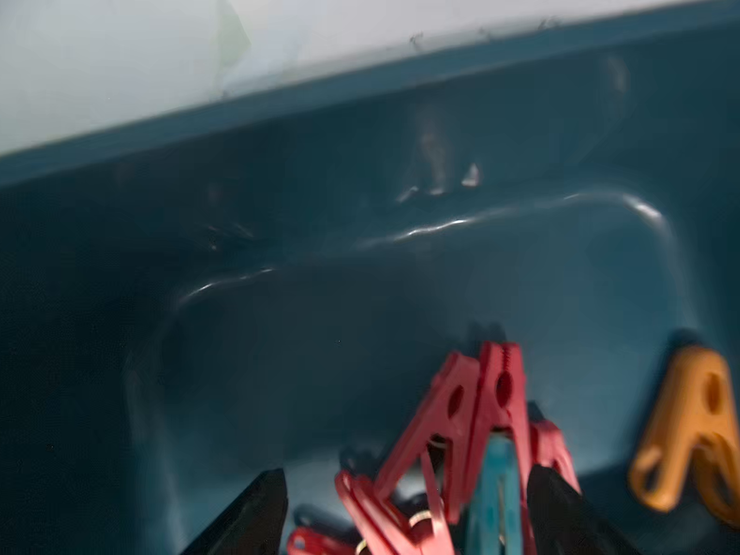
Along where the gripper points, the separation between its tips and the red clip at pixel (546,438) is 16 millimeters.
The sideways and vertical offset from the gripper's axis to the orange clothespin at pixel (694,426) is 101 millimeters right and 1 millimeter up.
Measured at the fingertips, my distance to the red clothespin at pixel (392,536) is 32 millimeters.
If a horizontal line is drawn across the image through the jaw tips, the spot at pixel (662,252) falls above it.
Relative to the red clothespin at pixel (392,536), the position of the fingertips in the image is higher.
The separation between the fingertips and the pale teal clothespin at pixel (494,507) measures 37 millimeters.
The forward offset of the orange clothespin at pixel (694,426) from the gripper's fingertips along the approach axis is 16 millimeters.
